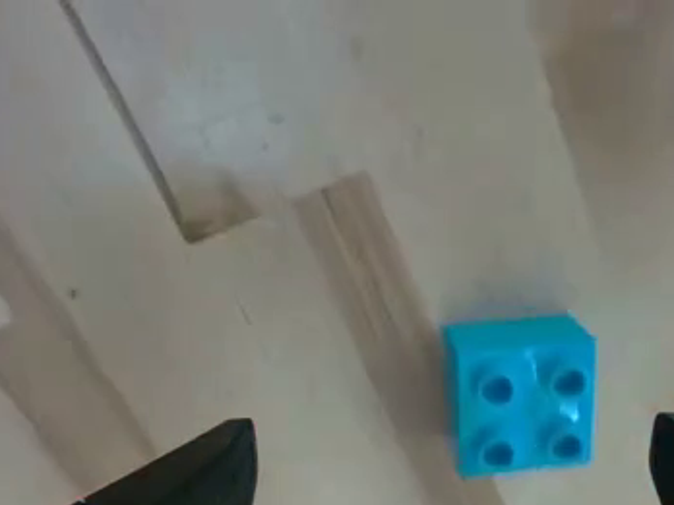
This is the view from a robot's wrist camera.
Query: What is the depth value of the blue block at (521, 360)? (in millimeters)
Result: 140
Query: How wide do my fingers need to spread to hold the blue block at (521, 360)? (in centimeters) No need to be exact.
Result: 3
